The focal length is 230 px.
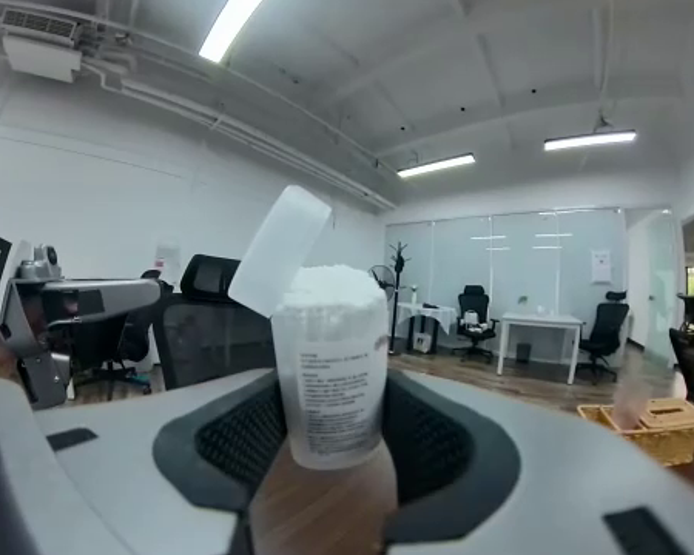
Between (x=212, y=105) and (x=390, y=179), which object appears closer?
(x=212, y=105)

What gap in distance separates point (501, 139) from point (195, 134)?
453.1 cm

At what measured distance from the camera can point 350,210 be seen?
4.358m

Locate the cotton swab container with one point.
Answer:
(332, 369)

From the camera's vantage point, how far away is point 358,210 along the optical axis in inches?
177.80

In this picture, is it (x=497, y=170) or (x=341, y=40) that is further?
(x=497, y=170)

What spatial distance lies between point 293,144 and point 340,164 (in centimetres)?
96.3

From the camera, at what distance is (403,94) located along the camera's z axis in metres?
2.659

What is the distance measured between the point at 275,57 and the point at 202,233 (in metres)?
2.353

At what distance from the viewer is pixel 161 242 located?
2086mm

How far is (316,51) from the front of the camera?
200.7cm

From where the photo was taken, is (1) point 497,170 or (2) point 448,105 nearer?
(2) point 448,105

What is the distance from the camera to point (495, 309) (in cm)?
334.5

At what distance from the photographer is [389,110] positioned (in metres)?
3.019

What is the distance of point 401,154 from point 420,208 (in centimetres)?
109.2

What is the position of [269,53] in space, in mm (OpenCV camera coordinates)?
(-912, -2663, 1968)

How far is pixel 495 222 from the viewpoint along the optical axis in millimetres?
3401

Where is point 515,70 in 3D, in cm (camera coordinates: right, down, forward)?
(208.8, -243.2, 182.2)
